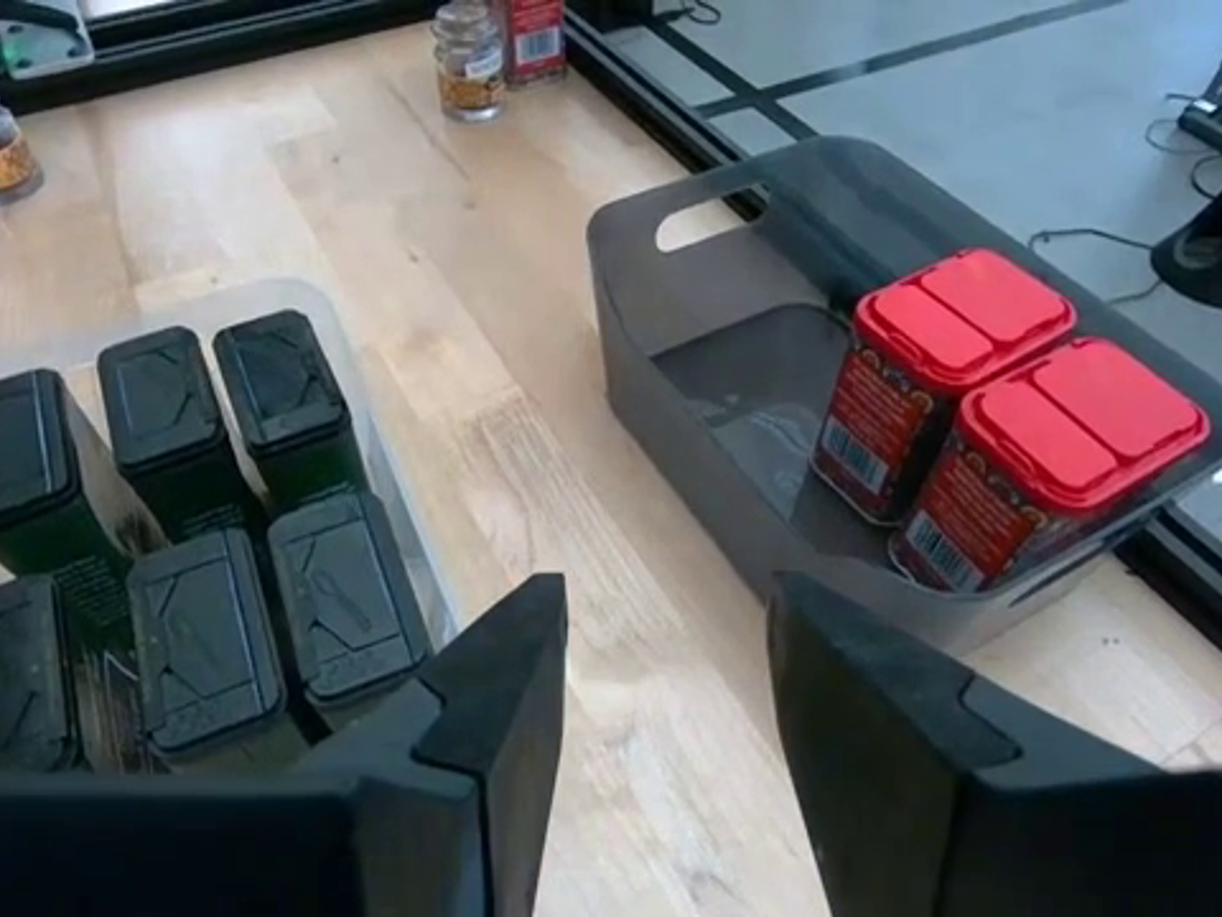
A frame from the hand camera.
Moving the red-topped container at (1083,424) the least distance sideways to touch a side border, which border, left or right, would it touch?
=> right
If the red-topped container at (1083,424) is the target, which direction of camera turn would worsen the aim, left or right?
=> left
